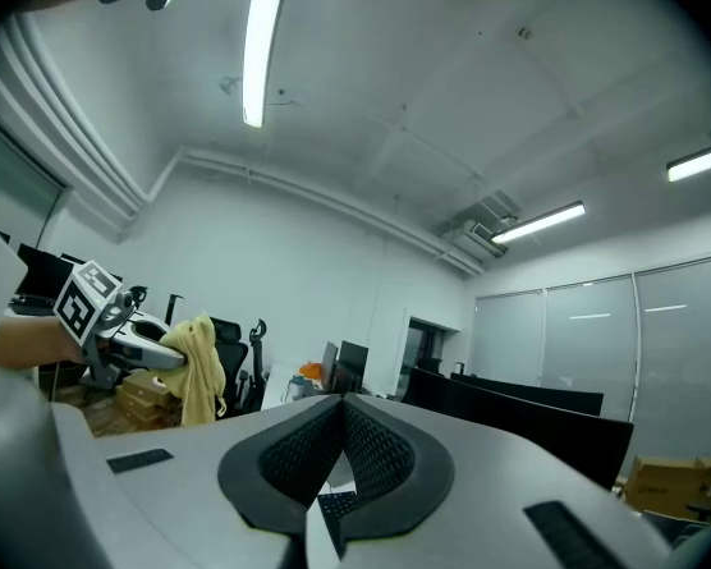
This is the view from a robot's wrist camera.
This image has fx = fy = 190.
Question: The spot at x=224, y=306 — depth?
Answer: 199.8 centimeters

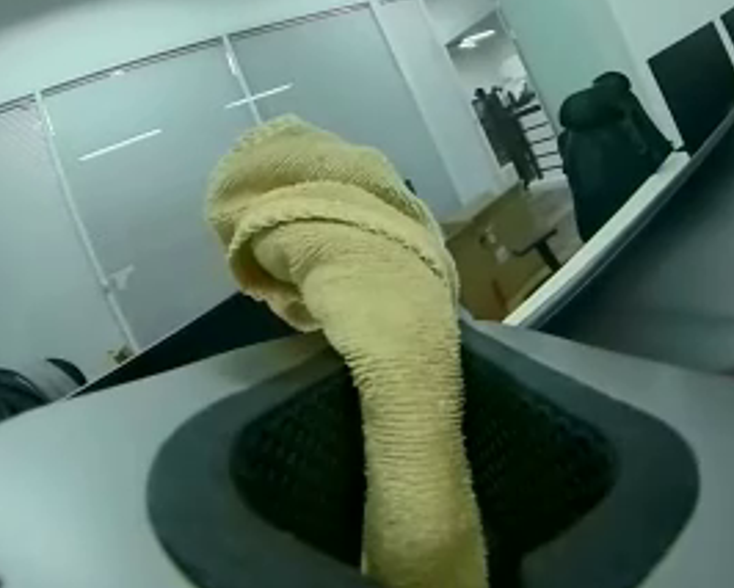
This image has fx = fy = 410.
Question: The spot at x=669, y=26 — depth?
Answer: 221.8 centimeters

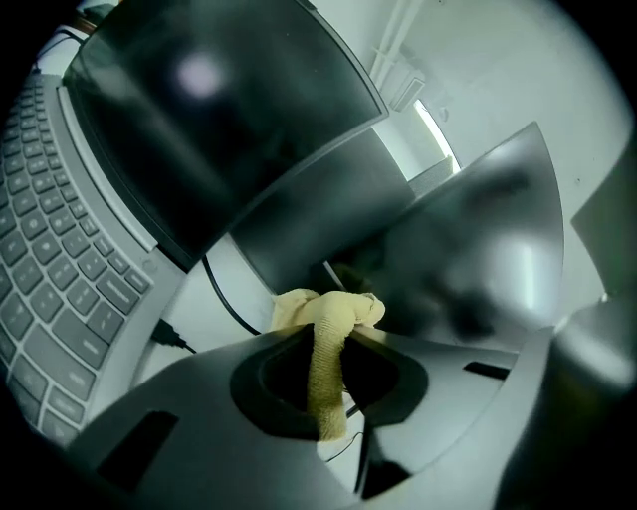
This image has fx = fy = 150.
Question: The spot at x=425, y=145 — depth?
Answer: 197.4 centimeters

